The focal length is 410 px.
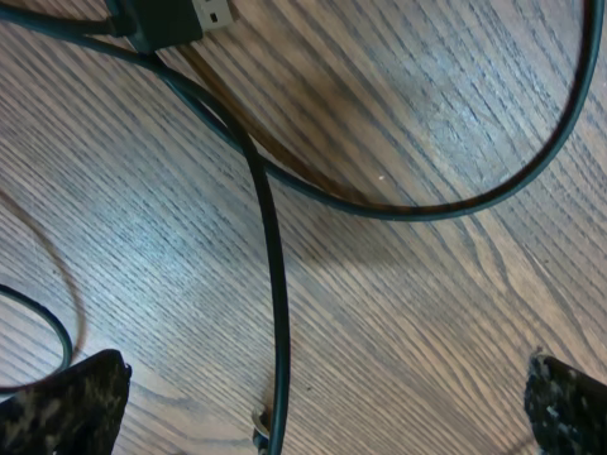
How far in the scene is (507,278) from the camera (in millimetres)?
167

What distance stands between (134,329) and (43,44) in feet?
0.381

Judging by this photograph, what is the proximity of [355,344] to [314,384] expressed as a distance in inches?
1.22

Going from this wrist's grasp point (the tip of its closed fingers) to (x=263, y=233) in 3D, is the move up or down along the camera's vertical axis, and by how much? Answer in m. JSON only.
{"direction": "up", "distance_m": 0.032}

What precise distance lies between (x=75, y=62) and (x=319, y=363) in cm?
15.3

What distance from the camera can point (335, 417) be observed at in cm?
20.4

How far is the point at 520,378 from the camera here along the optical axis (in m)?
0.189

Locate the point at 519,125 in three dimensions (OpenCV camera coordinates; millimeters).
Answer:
(77, -36, 142)

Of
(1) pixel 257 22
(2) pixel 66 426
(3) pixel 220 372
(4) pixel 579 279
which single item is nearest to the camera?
(2) pixel 66 426

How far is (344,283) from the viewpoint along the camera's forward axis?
0.564ft

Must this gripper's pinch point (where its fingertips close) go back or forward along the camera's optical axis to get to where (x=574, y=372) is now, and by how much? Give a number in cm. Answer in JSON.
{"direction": "back", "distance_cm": 1.7}

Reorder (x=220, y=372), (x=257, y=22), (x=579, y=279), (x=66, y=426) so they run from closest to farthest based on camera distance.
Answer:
(x=66, y=426) → (x=257, y=22) → (x=579, y=279) → (x=220, y=372)

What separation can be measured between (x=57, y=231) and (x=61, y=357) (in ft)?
0.214

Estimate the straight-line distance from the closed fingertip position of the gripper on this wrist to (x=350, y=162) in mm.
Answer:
81

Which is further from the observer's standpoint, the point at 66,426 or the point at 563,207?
the point at 563,207

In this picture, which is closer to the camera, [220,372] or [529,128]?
[529,128]

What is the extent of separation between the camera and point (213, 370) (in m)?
0.195

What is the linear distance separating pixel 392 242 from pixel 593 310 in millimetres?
97

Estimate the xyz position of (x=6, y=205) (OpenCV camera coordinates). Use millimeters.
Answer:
(-114, -8, 165)

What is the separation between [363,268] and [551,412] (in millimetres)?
93

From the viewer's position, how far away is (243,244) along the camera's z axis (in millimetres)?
167

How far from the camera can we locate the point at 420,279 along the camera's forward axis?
0.169m

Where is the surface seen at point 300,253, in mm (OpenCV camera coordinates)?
(-1, 11, 167)

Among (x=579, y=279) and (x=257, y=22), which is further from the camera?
(x=579, y=279)

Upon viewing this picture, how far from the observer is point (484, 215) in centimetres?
15.6

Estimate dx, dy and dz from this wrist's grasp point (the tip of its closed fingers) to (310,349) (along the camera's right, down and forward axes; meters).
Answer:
(-0.002, 0.022, 0.092)

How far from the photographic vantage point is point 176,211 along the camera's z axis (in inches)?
6.38
